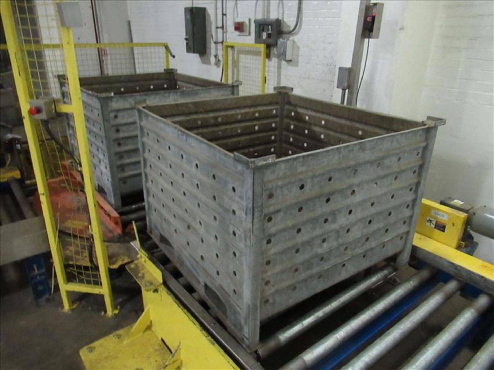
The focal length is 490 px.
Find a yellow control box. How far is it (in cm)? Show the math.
Pixel: (441, 223)
Edges: (420, 211), (462, 234)
Span in pixels = sqrt((462 - 420)^2 + (234 - 211)^2) = 48 px
True span ≈ 30.0 cm
Depth = focal length * true span / span in pixels = 490 * 30.0 / 48 = 306.2 cm
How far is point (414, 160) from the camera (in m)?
2.583
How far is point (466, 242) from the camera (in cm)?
312.4
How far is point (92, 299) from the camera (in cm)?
431.1
